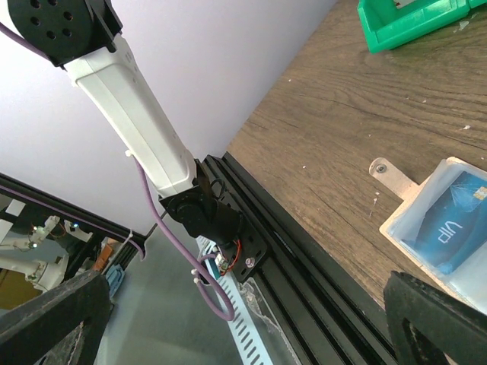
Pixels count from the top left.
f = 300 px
**Coming at the black frame rail at (289, 251) from the side nearest the gripper: is that from the right or left in the image?**
left

**If you counted objects on each side of the photo's vertical midline, which side's count, right or left, would include the holder at (411, 217)?**
right

